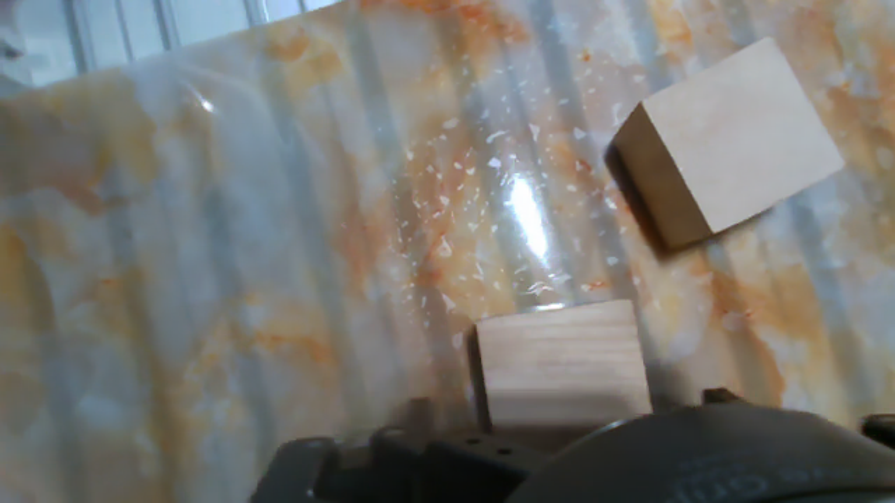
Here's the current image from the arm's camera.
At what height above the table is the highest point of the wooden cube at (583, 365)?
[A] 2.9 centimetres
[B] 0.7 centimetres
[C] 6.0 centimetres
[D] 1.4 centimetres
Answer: C
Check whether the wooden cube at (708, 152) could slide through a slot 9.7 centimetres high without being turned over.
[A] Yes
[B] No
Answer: A
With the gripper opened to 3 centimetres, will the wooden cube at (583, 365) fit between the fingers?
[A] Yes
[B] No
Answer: B
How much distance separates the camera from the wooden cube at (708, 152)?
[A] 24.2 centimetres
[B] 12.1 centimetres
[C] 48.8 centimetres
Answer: A
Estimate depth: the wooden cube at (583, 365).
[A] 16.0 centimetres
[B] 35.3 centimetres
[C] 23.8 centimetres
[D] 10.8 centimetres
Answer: C
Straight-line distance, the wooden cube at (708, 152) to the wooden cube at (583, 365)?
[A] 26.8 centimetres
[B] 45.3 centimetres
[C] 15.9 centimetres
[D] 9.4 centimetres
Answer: D
